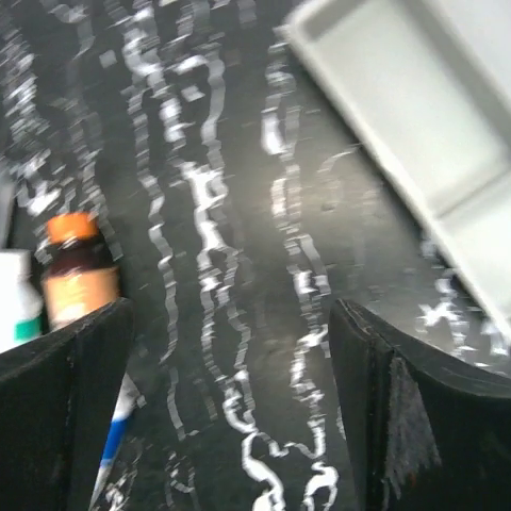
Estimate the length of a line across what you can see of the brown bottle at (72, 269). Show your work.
Real size ≈ 4.5 cm
Endpoints: (44, 274), (113, 262)
Size in the image = sqrt((113 - 44)^2 + (274 - 262)^2) = 70 px
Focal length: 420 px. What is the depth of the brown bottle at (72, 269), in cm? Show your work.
Depth = focal length * real size / size in the image = 420 * 4.5 / 70 = 27.0 cm
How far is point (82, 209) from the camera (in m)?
0.309
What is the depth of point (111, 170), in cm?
30.4
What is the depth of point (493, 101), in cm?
25.3
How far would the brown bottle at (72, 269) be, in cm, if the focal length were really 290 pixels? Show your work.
Depth = focal length * real size / size in the image = 290 * 4.5 / 70 = 18.6 cm
